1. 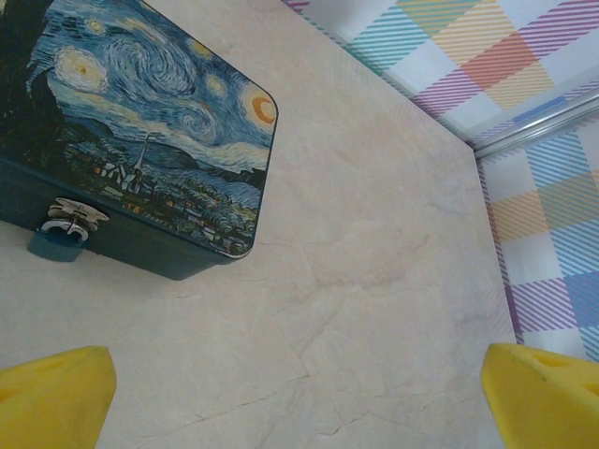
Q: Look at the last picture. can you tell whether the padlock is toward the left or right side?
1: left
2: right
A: 1: left
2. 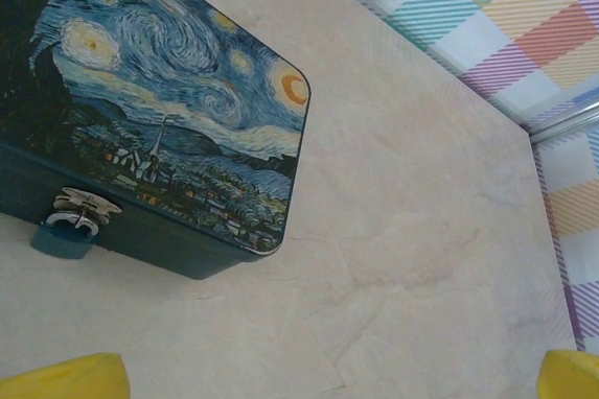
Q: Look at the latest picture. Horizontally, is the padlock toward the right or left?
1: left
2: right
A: 1: left
